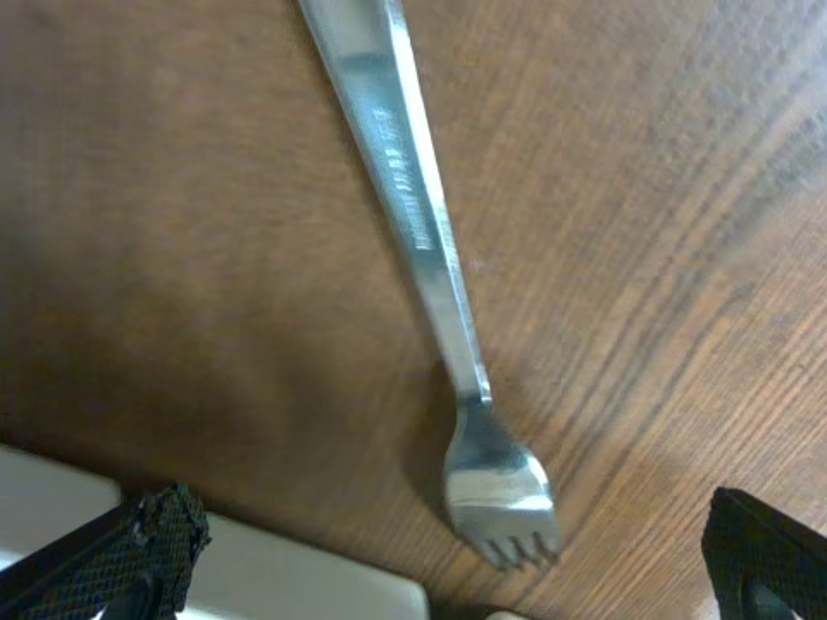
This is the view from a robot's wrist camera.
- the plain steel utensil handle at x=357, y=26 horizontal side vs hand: left
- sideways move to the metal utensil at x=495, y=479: right by 1.4 centimeters
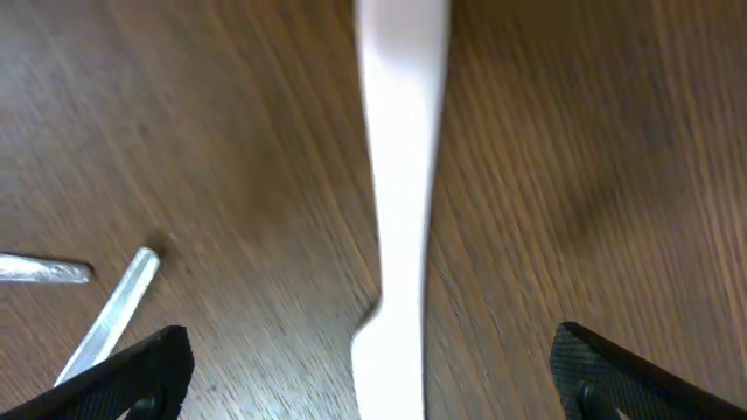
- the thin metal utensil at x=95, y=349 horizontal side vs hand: left
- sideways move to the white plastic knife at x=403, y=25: right by 0.8 centimeters
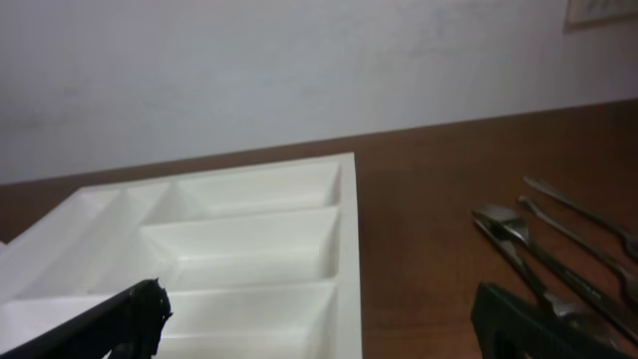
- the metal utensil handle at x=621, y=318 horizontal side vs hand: right
